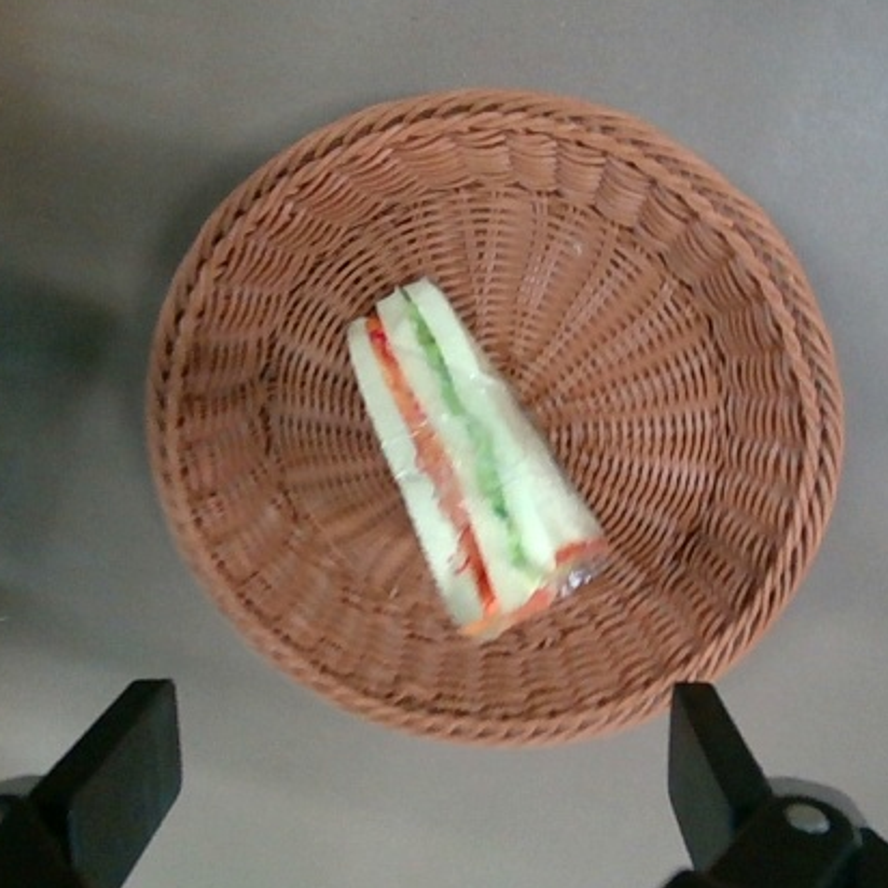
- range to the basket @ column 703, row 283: 35.4 cm
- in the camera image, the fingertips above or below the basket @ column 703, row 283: below
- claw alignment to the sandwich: 0.3 cm right / 1.5 cm up
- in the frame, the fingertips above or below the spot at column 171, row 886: above
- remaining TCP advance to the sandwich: 15.5 cm
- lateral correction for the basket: right
